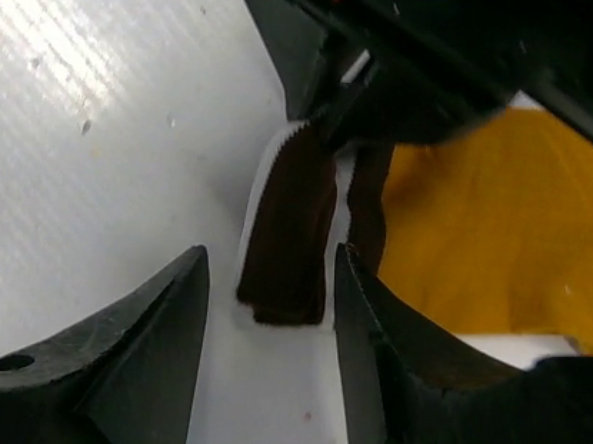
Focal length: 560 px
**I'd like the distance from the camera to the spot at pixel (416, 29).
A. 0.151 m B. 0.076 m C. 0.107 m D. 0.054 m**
B

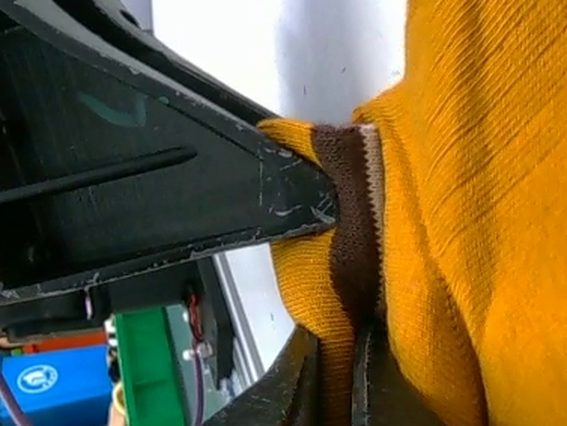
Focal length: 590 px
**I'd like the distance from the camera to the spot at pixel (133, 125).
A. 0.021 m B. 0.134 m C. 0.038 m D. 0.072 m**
B

